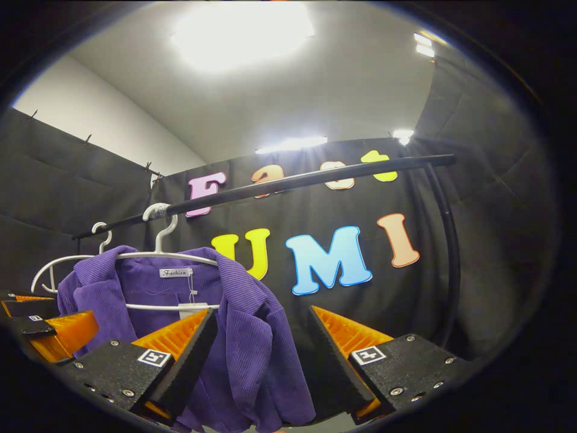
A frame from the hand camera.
Seen from the camera, the spot at pixel 281,292 lies at a depth of 0.79 meters.
The camera depth at the spot at pixel 168,103 is 1.49 meters.
Seen from the camera, the spot at pixel 248,128 lies at a depth of 2.31 meters.
Of the spot at pixel 229,334 and the spot at pixel 210,224, the one sitting further away is the spot at pixel 210,224.
The distance between the camera and the spot at pixel 311,137 comes out to 2.67 meters.
Along the camera's viewing axis, the spot at pixel 241,96 is 1.72 meters out.
